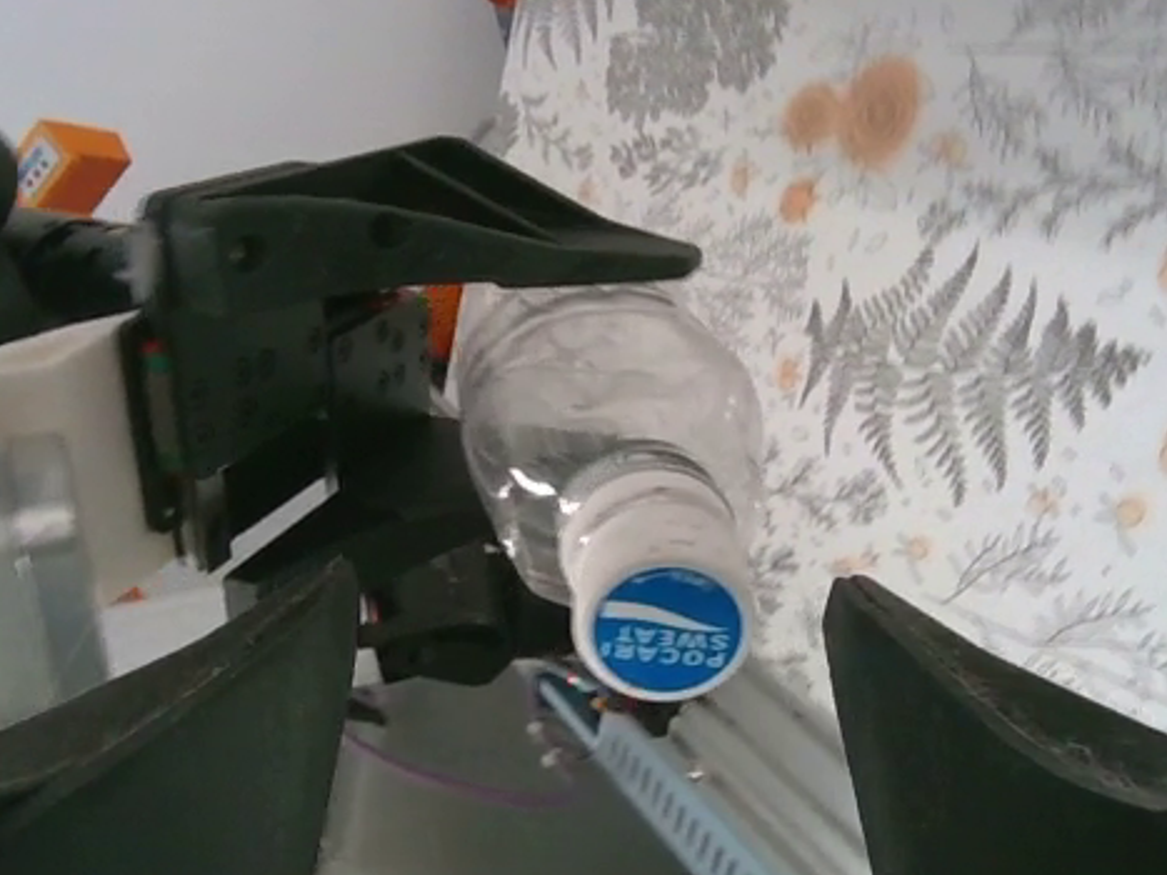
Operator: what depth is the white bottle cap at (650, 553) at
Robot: 153 mm.
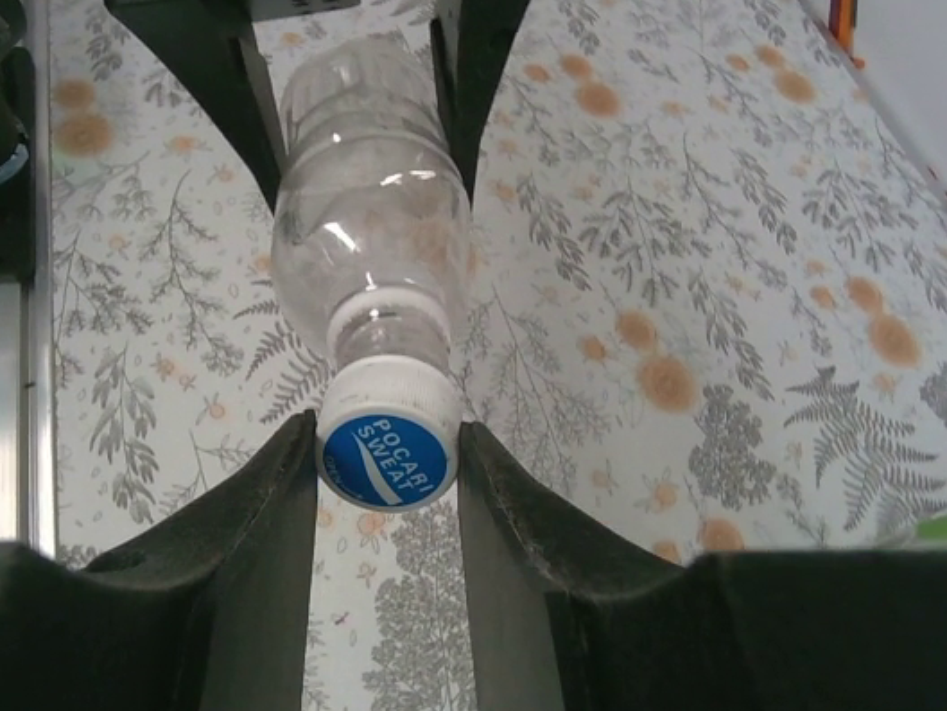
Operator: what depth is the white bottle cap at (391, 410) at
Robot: 134 mm.
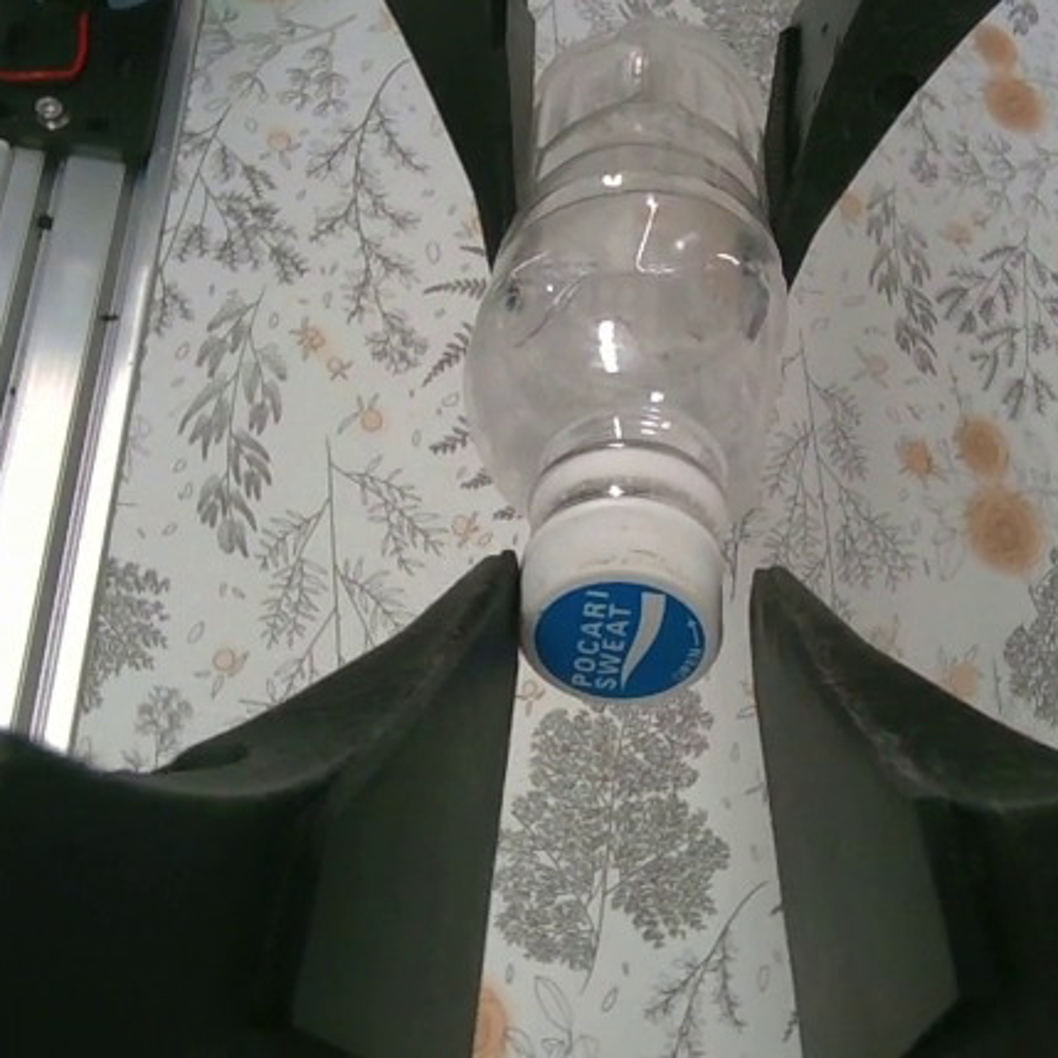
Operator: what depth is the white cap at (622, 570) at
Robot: 131 mm.
